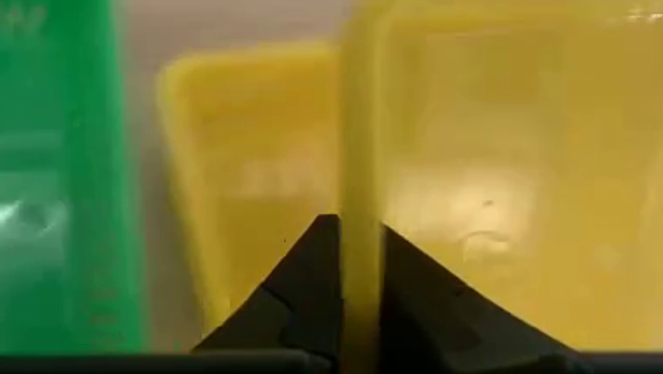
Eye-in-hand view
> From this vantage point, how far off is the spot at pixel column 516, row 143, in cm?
Close to 14.0 centimeters.
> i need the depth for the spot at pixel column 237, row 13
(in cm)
Looks like 23.9 centimeters.
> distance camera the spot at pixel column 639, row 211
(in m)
It's about 0.157 meters away.
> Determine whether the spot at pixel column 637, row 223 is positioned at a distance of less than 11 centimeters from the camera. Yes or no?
no
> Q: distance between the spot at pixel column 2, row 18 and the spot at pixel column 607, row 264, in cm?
Estimated: 19.5 centimeters.
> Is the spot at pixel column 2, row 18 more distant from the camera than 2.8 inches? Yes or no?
yes
